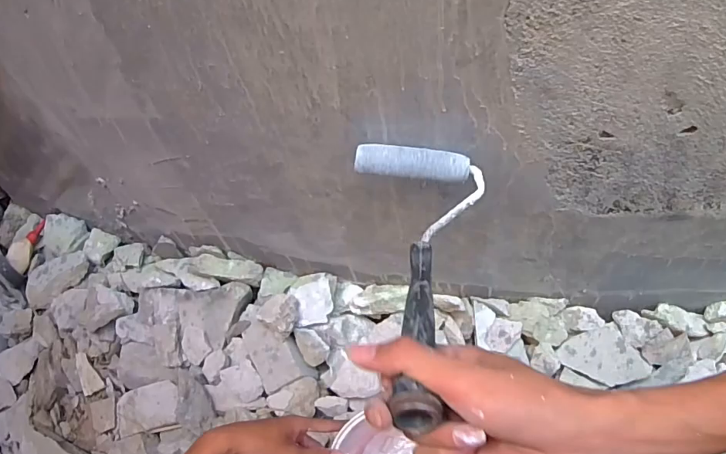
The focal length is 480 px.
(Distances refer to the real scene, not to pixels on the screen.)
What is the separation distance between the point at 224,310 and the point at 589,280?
0.59 meters

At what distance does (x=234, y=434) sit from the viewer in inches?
17.11

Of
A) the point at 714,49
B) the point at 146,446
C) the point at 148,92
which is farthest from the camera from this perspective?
the point at 146,446

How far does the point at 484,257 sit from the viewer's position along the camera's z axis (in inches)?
26.31

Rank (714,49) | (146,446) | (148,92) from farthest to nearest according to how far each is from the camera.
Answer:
1. (146,446)
2. (148,92)
3. (714,49)

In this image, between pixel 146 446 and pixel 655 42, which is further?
pixel 146 446

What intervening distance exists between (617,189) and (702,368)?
1.285 ft

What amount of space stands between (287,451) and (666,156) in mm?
498

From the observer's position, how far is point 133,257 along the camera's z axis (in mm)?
860

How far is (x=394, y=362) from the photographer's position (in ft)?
0.76

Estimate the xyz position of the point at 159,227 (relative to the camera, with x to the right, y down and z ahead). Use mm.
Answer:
(-371, 6, 811)

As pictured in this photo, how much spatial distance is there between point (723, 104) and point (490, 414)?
36.1 cm

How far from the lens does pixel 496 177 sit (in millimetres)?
505

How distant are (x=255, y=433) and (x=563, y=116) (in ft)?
1.43

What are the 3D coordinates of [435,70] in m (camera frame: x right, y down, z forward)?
(0.062, -0.139, 0.406)

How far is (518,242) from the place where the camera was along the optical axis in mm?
608

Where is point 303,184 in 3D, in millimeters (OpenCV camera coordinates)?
(-76, -53, 602)

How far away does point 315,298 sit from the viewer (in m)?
0.76

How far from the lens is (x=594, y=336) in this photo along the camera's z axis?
2.136ft

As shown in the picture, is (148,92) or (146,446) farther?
(146,446)

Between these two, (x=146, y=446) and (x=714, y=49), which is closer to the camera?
(x=714, y=49)

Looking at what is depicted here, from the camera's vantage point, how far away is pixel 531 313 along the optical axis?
0.69 m

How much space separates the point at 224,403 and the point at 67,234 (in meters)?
0.49
